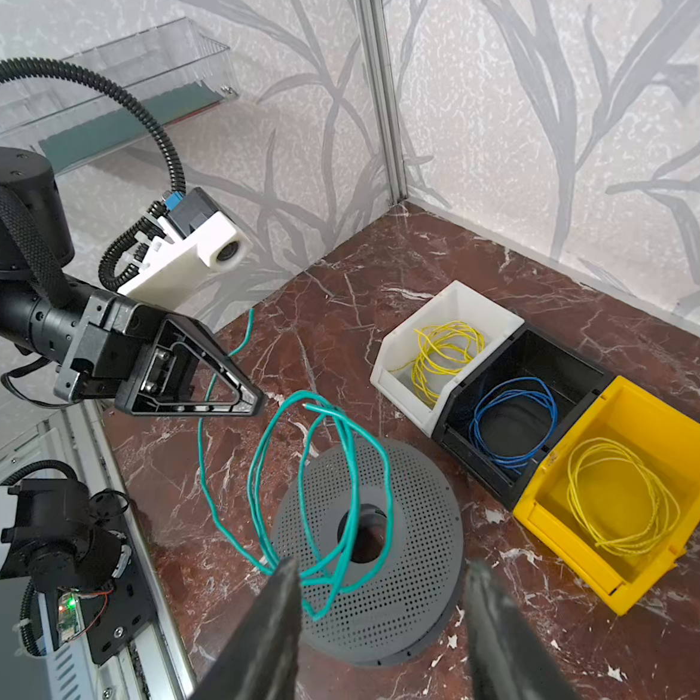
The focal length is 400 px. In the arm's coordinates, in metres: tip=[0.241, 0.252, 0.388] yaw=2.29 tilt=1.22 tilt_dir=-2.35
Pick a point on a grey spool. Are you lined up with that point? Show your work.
Grey spool: pixel (387, 621)
Going straight down, the gripper lands at: (455, 695)
Offset right in the image ≈ -0.052 m
Offset up in the image ≈ 0.045 m
Image right, in the arm's axes = (cos(yaw), sin(yaw)) = (cos(2.29), sin(2.29)) = (-0.659, 0.752)
Image up, in the arm's axes = (-sin(yaw), cos(yaw)) = (-0.752, -0.659)
Move = offset right · image right + offset up · image up = -0.052 · (-0.659, 0.752) + 0.045 · (-0.752, -0.659) = (0.000, -0.069) m
New position = tip + move = (0.241, 0.252) + (0.000, -0.069) = (0.241, 0.183) m
Length of the move = √(0.000² + (-0.069)²) = 0.069 m
Lined up (within 0.02 m)? 0.069 ≥ 0.02, so no
